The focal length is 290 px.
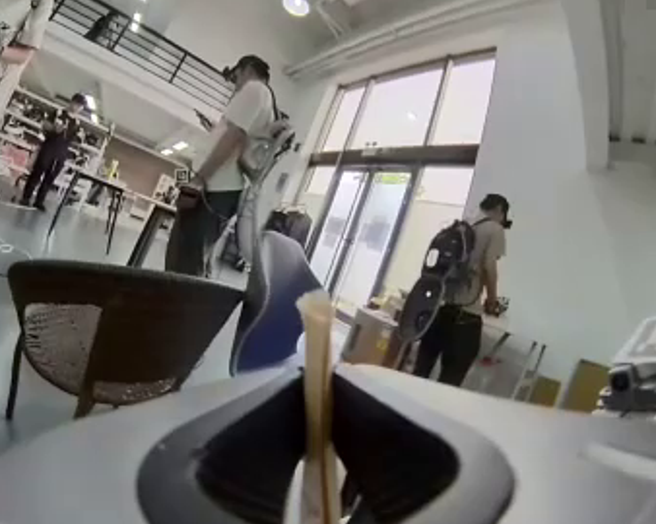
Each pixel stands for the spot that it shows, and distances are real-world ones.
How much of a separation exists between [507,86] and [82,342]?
4.13 meters

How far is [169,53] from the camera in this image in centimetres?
392.8

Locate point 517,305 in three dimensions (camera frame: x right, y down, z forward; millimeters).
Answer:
(1669, 413, 2369)

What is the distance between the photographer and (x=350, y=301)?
412.7cm

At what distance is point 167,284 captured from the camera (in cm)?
43.6

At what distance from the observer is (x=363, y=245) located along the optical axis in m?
4.22

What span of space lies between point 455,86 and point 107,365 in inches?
187.11

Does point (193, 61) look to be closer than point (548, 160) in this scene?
No

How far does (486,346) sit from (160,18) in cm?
665.5

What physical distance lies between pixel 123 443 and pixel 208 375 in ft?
5.54

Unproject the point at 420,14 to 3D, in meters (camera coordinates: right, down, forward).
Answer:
(1.424, -3.610, 3.354)

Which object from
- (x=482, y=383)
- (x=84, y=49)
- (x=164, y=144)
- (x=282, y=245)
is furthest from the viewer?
(x=164, y=144)

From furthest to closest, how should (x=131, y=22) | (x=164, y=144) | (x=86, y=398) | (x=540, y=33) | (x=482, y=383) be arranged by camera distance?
(x=164, y=144)
(x=131, y=22)
(x=540, y=33)
(x=482, y=383)
(x=86, y=398)

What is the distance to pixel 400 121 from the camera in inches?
164.72

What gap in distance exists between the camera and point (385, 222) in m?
4.04

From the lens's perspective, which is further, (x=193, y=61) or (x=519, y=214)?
(x=193, y=61)

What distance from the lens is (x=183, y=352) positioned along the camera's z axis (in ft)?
1.85

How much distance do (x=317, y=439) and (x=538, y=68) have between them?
13.322 ft

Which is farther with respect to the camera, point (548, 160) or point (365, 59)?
point (365, 59)

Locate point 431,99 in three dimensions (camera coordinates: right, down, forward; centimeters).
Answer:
(157.8, -238.0, 384.5)

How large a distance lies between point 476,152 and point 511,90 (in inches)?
33.21

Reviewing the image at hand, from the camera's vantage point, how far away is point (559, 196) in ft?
7.45

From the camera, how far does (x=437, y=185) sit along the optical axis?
3599 mm
